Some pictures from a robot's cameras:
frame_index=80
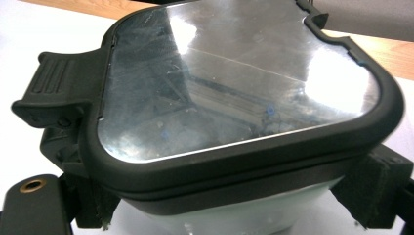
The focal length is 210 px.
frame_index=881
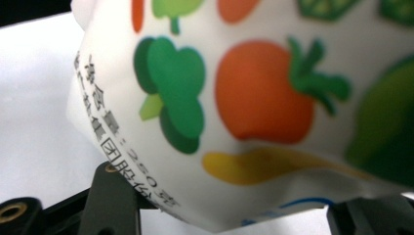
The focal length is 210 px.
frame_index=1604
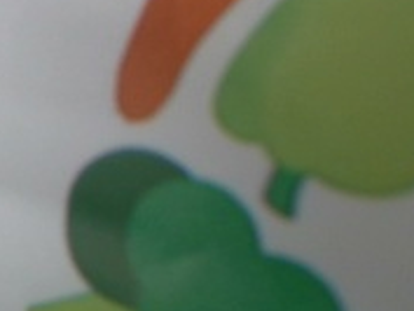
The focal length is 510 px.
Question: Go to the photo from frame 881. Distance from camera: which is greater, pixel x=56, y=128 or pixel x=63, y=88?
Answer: Pixel x=63, y=88

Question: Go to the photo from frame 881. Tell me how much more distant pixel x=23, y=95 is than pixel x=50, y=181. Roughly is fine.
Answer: 5 centimetres

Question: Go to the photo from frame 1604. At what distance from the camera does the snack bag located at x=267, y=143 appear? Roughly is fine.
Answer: 5 centimetres

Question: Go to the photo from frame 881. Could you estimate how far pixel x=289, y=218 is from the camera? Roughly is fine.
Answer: 11 centimetres

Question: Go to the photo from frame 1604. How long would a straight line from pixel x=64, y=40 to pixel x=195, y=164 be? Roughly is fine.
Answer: 2 centimetres

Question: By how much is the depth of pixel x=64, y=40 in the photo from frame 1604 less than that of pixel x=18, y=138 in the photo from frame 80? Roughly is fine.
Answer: 12 centimetres

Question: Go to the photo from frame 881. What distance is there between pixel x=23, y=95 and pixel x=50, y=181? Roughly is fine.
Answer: 10 centimetres

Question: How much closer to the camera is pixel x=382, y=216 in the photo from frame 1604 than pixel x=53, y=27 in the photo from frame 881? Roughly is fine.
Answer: 21 centimetres

